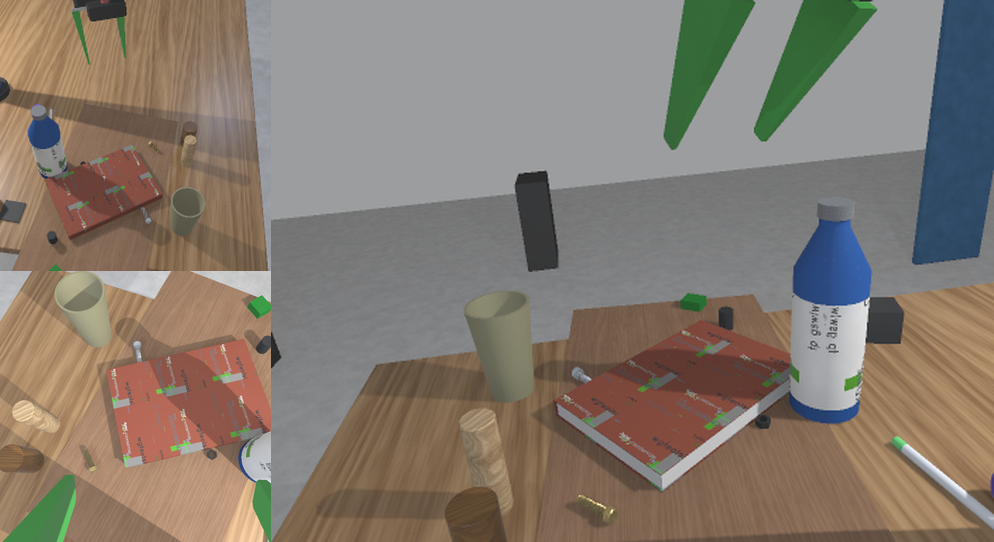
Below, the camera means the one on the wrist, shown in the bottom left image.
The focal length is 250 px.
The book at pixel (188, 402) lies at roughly 374mm from the camera.
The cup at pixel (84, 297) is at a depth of 389mm.
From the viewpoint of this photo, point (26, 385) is 428mm away.
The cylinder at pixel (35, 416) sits 326mm from the camera.
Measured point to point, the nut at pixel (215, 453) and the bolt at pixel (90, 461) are 184mm apart.
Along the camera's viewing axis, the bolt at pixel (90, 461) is 374mm out.
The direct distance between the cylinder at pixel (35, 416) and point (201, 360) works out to 256mm.
